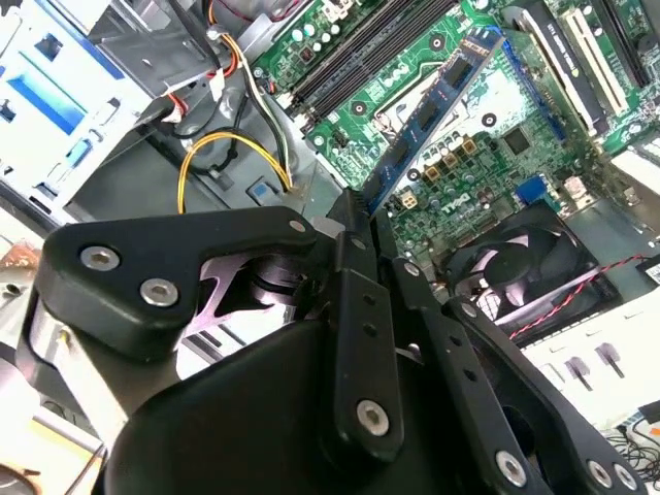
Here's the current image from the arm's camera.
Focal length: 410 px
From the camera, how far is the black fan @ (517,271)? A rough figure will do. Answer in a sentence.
Looking through the camera, the black fan @ (517,271) is about 27 centimeters away.
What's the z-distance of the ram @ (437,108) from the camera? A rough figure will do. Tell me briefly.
The camera depth at the ram @ (437,108) is 15 centimeters.
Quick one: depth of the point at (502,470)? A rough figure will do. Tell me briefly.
The camera depth at the point at (502,470) is 6 centimeters.
